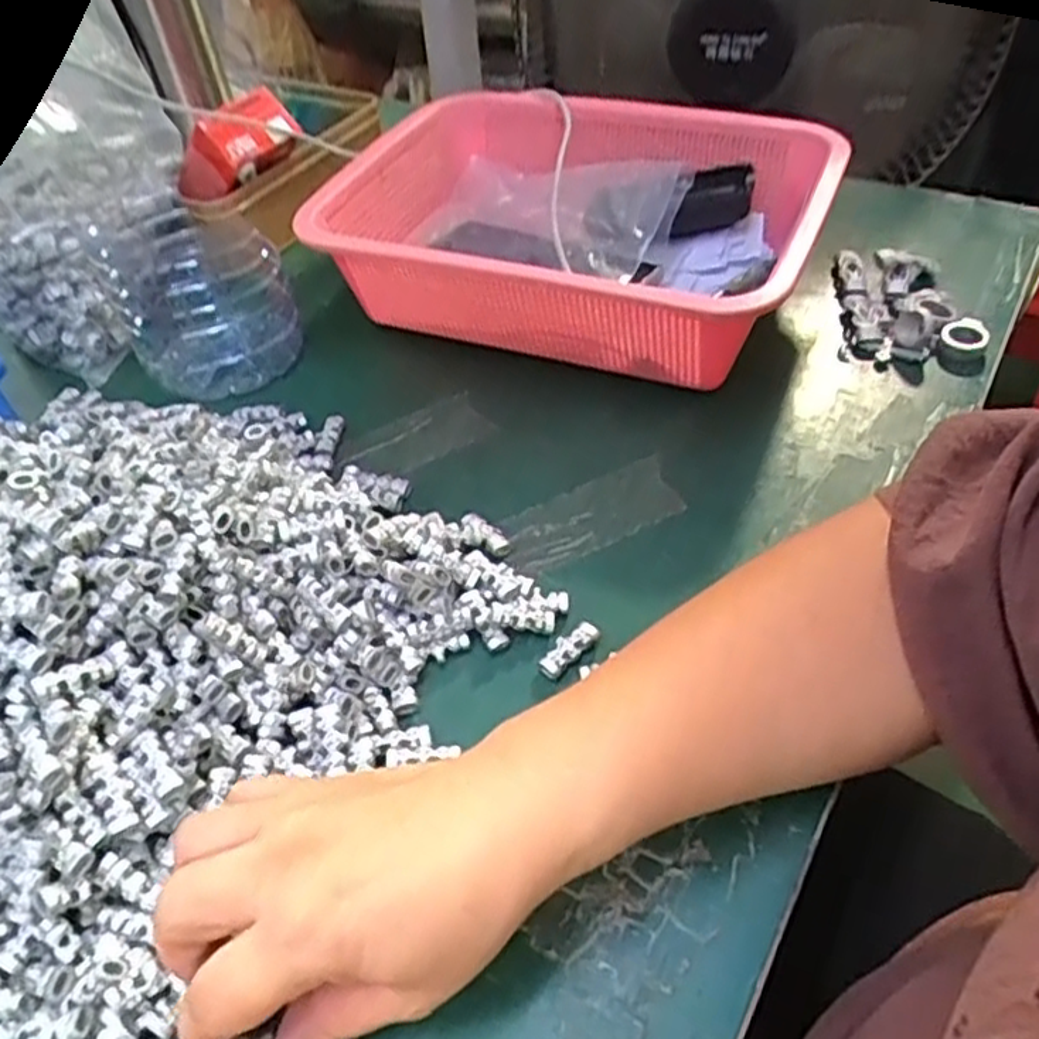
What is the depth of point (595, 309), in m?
0.502
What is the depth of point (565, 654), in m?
0.372
